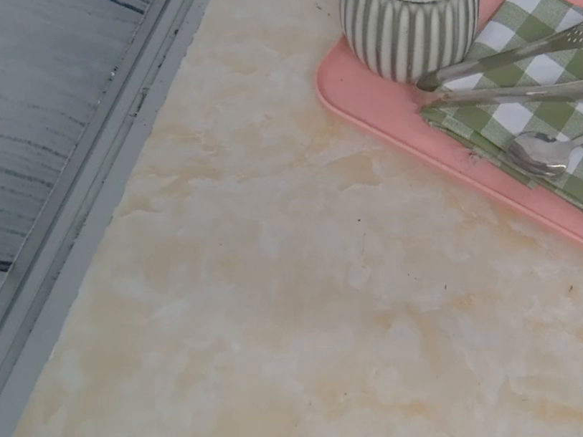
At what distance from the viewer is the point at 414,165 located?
0.350 meters

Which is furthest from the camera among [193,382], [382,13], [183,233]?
[183,233]

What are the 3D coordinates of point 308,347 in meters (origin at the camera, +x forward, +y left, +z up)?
(0.306, -0.012, -0.077)

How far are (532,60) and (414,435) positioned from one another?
0.282 m

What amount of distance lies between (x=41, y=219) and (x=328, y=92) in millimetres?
241

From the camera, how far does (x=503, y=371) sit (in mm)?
274

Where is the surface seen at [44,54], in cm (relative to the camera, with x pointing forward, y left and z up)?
(44.2, 17.5, 11.2)

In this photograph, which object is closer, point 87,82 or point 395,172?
point 395,172

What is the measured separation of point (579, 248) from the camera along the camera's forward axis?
298mm

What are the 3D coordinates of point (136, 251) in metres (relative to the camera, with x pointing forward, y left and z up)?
(0.358, 0.097, -0.023)

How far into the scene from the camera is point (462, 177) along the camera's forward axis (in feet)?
1.091

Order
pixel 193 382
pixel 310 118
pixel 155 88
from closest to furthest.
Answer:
pixel 193 382 < pixel 310 118 < pixel 155 88

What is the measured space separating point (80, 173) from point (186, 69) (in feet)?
0.382

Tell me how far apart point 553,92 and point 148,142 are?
0.301 metres

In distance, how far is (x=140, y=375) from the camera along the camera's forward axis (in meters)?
0.319

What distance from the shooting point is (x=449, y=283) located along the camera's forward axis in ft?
1.003

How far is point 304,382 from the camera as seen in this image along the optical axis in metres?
0.297

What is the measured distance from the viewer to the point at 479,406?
10.56 inches

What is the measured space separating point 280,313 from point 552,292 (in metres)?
0.182

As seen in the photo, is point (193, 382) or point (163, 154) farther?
point (163, 154)

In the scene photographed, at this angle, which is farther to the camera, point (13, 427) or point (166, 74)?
point (166, 74)

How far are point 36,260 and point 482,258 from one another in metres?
0.328

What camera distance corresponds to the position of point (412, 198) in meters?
0.338
